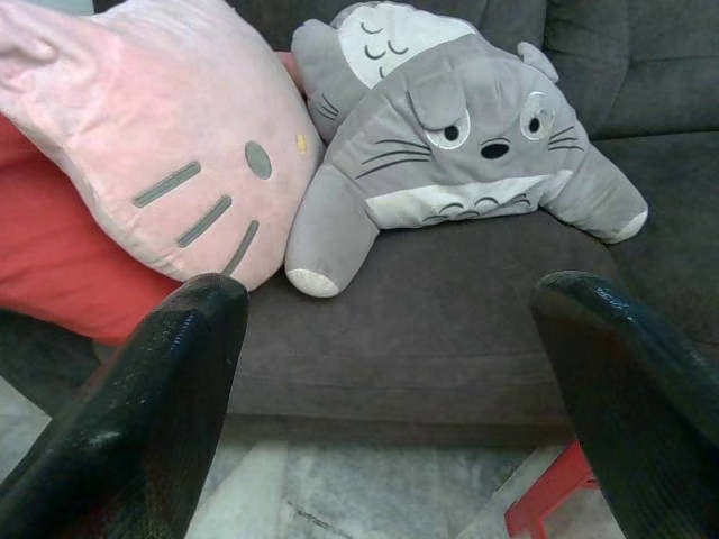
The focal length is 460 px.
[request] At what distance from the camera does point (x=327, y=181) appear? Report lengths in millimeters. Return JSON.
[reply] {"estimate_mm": 573}
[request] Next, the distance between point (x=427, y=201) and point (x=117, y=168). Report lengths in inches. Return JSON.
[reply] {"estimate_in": 13.9}
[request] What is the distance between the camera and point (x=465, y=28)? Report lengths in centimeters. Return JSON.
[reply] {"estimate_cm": 68.0}
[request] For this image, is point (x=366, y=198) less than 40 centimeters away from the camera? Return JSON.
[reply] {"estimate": false}
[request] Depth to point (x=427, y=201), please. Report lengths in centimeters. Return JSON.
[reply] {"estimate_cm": 58.9}
